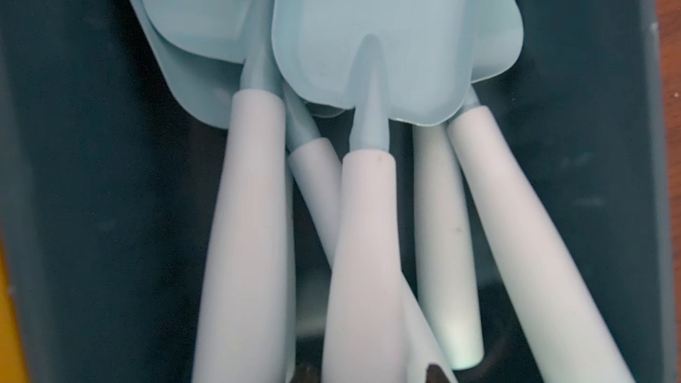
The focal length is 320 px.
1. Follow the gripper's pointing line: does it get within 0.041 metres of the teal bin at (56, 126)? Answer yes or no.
No
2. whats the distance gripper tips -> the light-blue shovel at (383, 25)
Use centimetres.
About 10.4 centimetres.
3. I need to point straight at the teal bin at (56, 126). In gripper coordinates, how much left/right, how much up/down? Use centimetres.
It's 7.0 centimetres left and 6.5 centimetres up.
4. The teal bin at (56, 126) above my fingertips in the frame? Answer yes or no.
Yes.
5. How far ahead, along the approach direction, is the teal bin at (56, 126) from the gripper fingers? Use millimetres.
Roughly 7 millimetres ahead of the tips.
